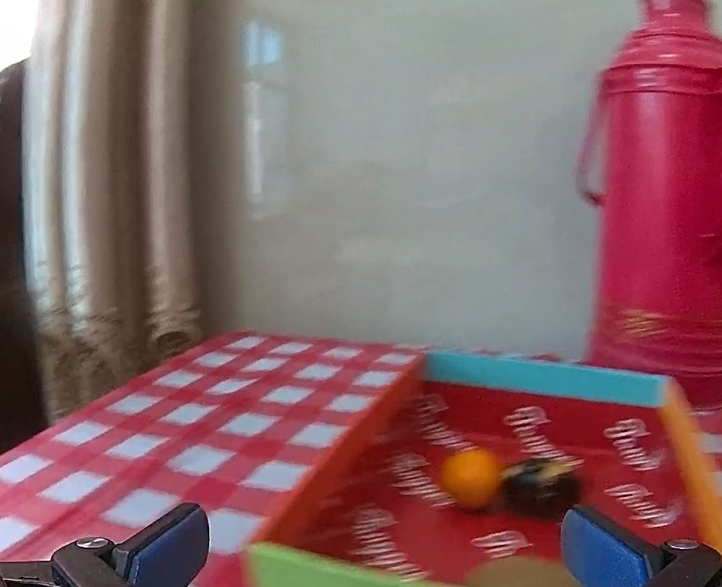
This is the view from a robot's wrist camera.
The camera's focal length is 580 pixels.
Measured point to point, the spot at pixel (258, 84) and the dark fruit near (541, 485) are 528 millimetres apart.
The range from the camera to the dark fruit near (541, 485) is 241 millimetres.
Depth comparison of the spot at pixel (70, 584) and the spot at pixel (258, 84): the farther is the spot at pixel (258, 84).
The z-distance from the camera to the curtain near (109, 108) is 549 millimetres.
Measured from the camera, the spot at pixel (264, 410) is 400 millimetres away.
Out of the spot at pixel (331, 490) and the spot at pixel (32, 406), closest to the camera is the spot at pixel (331, 490).
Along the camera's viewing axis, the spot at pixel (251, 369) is 492 millimetres out.
